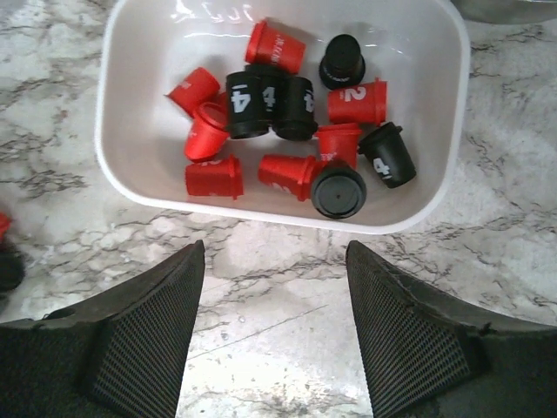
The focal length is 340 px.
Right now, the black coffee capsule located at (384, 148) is 14.4 cm from the gripper tips.
